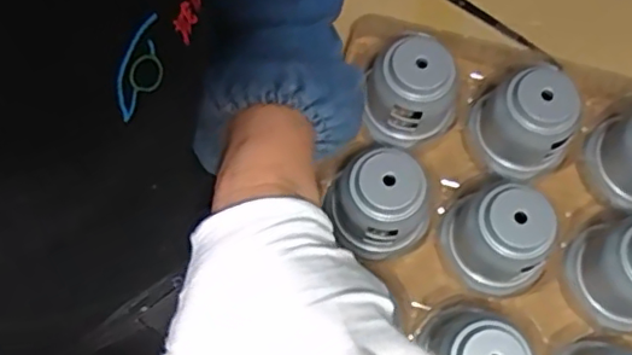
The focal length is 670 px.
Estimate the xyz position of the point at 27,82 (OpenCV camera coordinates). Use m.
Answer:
(-0.099, -0.033, 0.232)

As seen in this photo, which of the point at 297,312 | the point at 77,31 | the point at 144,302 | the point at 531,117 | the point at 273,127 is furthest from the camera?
the point at 531,117

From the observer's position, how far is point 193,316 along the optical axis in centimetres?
28.6

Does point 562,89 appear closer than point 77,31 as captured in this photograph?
No

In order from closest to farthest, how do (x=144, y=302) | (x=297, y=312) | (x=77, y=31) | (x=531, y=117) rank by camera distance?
(x=77, y=31) → (x=297, y=312) → (x=144, y=302) → (x=531, y=117)

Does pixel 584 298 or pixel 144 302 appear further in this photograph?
pixel 584 298

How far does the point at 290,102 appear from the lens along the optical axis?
0.334 m

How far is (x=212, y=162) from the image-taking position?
0.364 m

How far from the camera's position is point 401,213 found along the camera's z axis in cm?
51.8

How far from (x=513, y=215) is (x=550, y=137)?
0.263 feet

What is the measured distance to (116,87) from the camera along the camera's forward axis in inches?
10.04

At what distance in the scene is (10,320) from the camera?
0.961ft

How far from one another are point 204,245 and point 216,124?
0.073 metres

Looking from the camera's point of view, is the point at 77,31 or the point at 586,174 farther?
the point at 586,174

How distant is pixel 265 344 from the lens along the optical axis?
27.2 centimetres

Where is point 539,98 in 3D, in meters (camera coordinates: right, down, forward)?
(0.181, -0.064, 0.544)

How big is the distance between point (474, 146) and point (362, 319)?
1.228 feet

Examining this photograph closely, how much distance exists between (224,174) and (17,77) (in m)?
0.108

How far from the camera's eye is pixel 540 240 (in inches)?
20.09

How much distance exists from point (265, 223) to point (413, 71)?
0.298 metres

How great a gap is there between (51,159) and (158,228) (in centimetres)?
13.0

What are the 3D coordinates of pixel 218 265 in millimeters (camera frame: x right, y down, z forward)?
(-42, 38, 291)

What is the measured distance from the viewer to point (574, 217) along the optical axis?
0.579 meters
